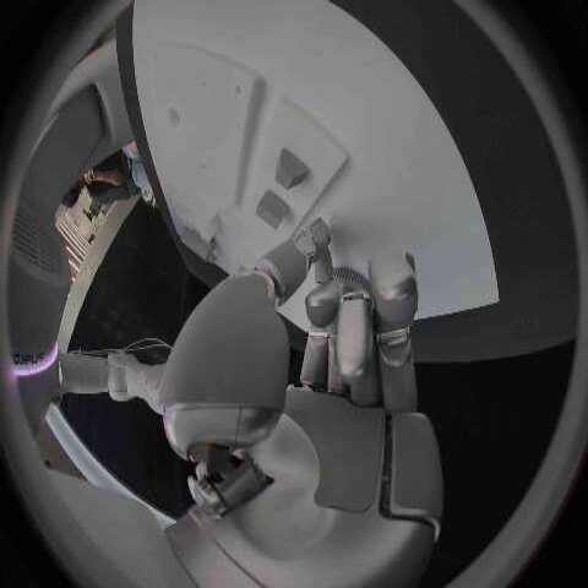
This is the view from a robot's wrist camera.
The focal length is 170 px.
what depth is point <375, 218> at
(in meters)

0.115

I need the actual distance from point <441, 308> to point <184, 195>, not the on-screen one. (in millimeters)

340

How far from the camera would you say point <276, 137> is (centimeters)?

9.3

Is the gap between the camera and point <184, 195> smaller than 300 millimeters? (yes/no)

yes

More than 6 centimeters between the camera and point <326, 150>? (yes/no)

yes

